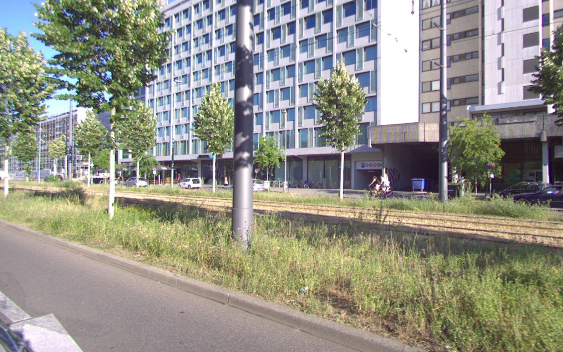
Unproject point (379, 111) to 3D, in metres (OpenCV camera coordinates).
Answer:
(10.69, -6.85, 38.18)

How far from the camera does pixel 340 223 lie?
976 centimetres

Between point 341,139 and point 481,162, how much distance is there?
13051 mm

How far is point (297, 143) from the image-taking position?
151 feet

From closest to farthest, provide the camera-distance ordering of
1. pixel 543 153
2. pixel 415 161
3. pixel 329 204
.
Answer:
pixel 329 204 → pixel 543 153 → pixel 415 161

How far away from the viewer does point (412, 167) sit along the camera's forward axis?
44.5 metres

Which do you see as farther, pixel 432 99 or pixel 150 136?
pixel 432 99

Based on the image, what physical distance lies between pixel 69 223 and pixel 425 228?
28.0 ft

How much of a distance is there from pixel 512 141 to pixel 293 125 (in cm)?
2468

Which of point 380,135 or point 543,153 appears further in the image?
point 380,135

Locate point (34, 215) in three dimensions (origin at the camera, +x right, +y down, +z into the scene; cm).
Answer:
(-703, 110, 1047)

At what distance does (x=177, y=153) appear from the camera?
63452 mm

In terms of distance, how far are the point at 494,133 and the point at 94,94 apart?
88.1 ft

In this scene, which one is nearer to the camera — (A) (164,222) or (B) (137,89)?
(A) (164,222)

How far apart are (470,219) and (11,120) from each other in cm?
1857

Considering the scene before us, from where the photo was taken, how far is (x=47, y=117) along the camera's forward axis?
56.4 ft

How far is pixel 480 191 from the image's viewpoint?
36.5 meters

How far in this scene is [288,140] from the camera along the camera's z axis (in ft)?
152

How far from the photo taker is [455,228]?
8.95 meters

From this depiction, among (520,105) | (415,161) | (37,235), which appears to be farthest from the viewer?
(415,161)

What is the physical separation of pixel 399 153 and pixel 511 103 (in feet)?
40.0

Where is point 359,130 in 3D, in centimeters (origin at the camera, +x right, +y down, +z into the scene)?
(391, -220, 1755)

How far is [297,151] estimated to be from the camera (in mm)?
45652
